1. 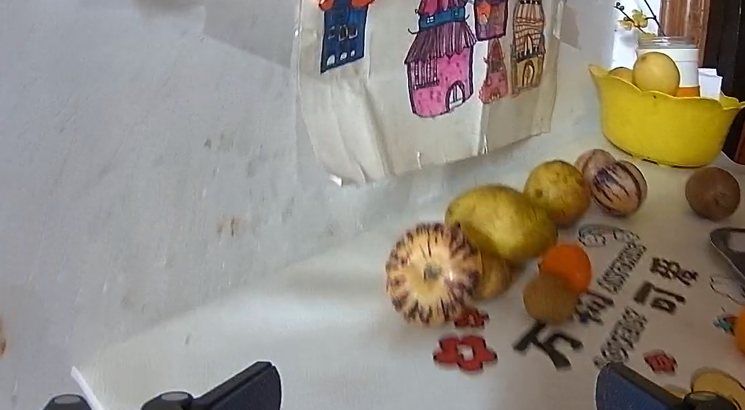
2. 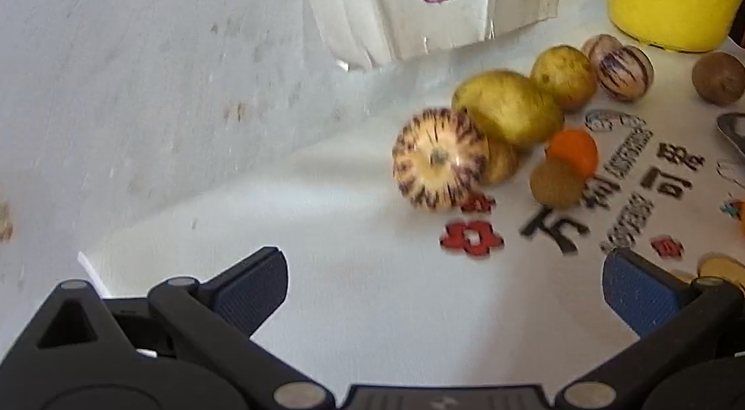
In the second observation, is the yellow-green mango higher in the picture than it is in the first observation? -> yes
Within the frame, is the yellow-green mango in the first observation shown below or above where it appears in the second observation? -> below
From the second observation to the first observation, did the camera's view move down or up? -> up
